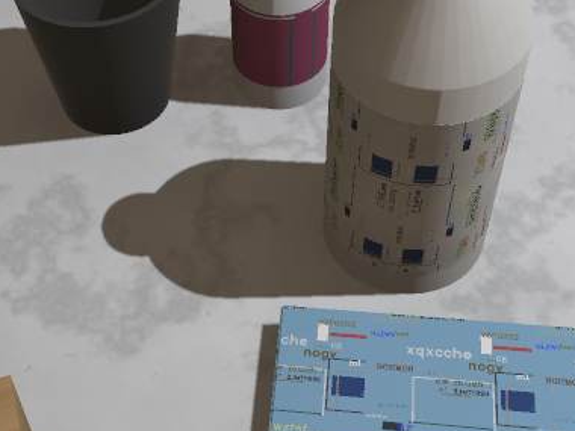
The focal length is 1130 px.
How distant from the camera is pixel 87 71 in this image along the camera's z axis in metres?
0.48

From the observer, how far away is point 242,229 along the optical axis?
49.1 centimetres

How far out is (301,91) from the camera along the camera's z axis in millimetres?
528

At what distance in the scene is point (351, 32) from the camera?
0.39m

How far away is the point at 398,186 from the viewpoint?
1.369 feet

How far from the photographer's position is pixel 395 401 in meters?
0.42
